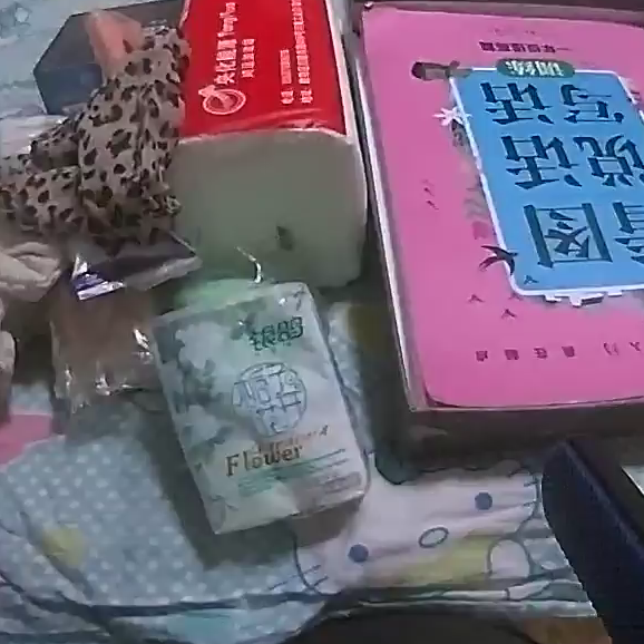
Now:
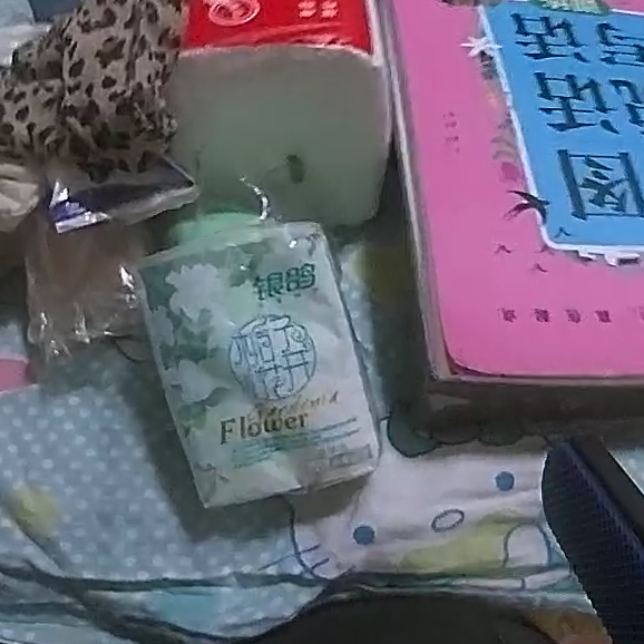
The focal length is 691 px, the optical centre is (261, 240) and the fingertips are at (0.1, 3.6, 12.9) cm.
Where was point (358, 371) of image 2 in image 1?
[345, 409]
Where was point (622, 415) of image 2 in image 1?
[592, 437]
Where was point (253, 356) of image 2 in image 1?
[252, 398]
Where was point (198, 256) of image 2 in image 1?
[202, 315]
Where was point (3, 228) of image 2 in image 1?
[30, 298]
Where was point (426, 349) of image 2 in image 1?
[405, 387]
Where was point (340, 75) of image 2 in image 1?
[319, 154]
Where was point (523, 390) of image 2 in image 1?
[496, 420]
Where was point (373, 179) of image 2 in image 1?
[354, 244]
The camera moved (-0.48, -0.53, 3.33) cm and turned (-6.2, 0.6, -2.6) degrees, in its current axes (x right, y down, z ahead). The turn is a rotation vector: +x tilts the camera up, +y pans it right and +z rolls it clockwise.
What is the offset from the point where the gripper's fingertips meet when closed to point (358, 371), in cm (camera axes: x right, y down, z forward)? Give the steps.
Match in image 1: (345, 409)
Lens distortion: small
Corrected for the turn = (345, 409) rotated by (6.2, -0.6, 2.6) degrees = (330, 335)
Shift in y = 335 - 371 = -36 px
Pixels from centre = 335 - 240 = 95 px
Depth = (focal length * move down - pixels from centre * move ahead) / shift = (691 * (-0.53) - 95 * 3.33) / (-36) = (-366.23 - 316.35) / (-36) = -682.58 / (-36) = 19.0 cm
Right of the camera = (x - centre x) * depth / focal length = (358 - 261) * 19.0 / 691 = 2.7 cm
Down from the camera = (y - centre y) * depth / focal length = (371 - 240) * 19.0 / 691 = 3.6 cm
From the fingertips = (right, down, depth) - fingertips = (2.7, 3.6, 19.0) - (0.1, 3.6, 12.9) = (2.6, 0.0, 6.1) cm
Would closing now pinch that exact spot? no
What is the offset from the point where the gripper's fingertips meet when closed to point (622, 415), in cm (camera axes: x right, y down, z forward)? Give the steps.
Match in image 1: (592, 437)
Lens distortion: too large to triangulate
Estimated depth ~ 20.6 cm
Right of the camera ~ 12.2 cm
Down from the camera ~ 5.9 cm
From the fingertips = (right, down, depth) - fingertips = (12.2, 5.9, 20.6) - (0.1, 3.6, 12.9) = (12.1, 2.3, 7.7) cm
Would closing now pinch that exact spot? no
